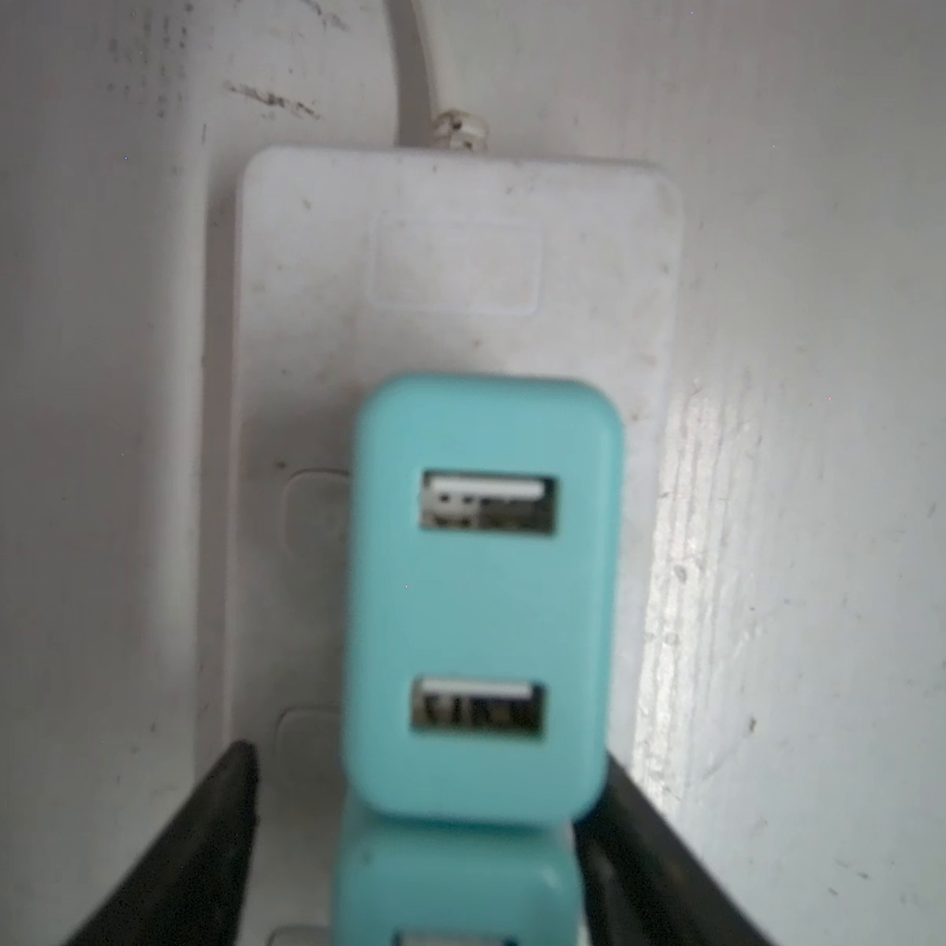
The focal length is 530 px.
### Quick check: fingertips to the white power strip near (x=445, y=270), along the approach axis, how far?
0.035 metres

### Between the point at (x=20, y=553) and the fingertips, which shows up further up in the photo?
the point at (x=20, y=553)

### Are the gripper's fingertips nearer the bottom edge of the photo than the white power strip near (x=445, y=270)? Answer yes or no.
yes

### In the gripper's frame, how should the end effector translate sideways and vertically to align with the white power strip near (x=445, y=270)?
right 0.007 metres and up 0.074 metres

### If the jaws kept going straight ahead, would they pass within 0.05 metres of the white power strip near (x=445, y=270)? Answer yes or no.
no

